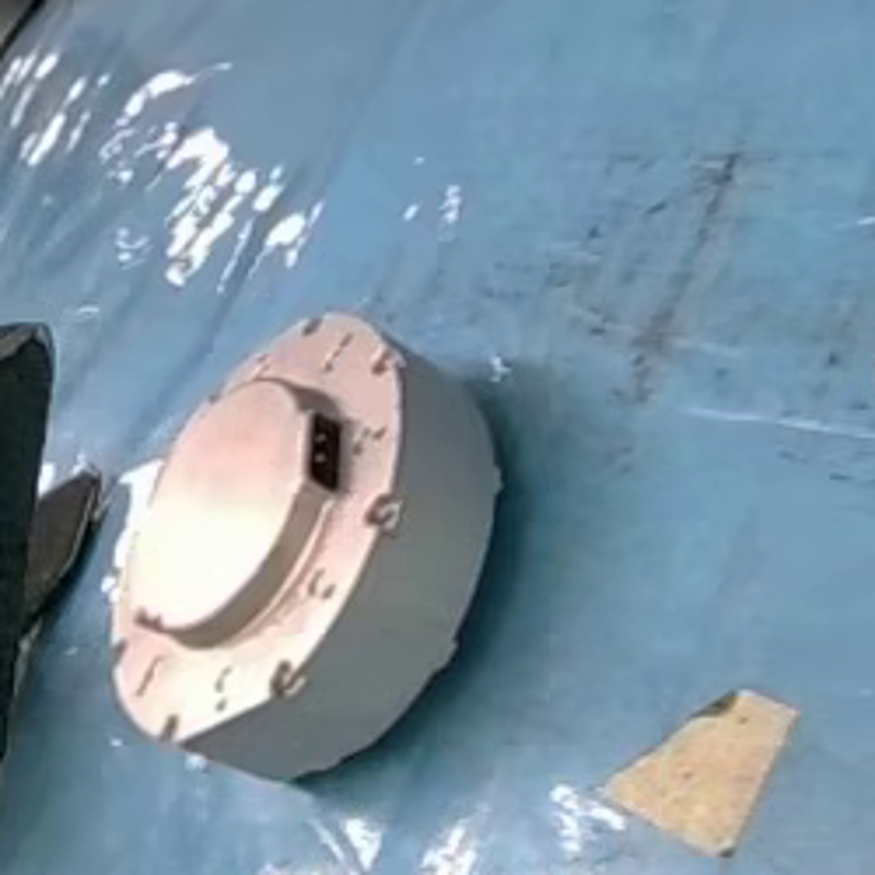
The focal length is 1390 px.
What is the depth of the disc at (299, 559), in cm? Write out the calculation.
True size ≈ 8.8 cm
Edge pixels: (226, 764), (382, 333)
Apparent size = √((382 - 226)² + (764 - 333)²) = 458 px
Depth = focal length · true size / apparent size = 1390 · 8.8 / 458 = 26.7 cm
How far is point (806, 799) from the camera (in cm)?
19.5
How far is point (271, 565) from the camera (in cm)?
25.5
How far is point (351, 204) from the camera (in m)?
0.401
